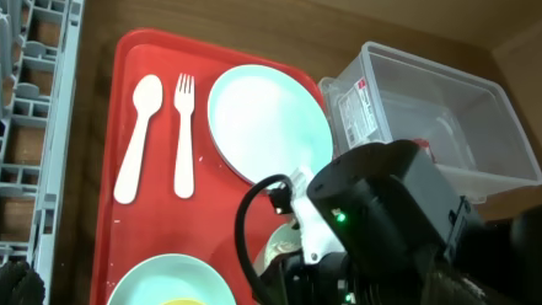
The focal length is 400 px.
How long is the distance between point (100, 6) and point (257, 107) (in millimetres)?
239

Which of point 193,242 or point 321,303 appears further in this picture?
point 193,242

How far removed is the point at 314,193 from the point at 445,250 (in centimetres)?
7.4

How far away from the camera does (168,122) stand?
0.46 m

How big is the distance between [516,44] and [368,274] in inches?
35.35

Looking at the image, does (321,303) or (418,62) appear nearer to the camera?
(321,303)

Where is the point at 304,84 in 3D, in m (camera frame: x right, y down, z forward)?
(0.048, -0.101, 0.595)

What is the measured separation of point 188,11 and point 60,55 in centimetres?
23.6

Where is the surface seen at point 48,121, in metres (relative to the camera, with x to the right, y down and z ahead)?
(-0.218, -0.031, 0.370)

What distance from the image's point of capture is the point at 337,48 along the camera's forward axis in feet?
2.27

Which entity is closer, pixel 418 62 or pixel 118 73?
pixel 118 73

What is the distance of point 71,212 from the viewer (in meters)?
0.36

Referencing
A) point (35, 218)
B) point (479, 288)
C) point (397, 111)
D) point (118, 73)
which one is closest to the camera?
point (479, 288)

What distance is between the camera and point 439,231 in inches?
8.29

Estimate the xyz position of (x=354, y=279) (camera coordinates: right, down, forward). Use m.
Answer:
(0.053, 0.083, 0.267)

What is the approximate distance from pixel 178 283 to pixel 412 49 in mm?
661

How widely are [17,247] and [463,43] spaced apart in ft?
3.13

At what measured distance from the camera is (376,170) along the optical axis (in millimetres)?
213

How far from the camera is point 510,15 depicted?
0.86 m

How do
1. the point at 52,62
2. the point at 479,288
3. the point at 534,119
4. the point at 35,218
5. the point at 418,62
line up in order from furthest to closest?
the point at 534,119 > the point at 418,62 > the point at 52,62 > the point at 35,218 > the point at 479,288

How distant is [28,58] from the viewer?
0.39 meters

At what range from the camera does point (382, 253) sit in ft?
0.75

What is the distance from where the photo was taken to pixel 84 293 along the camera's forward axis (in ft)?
1.12
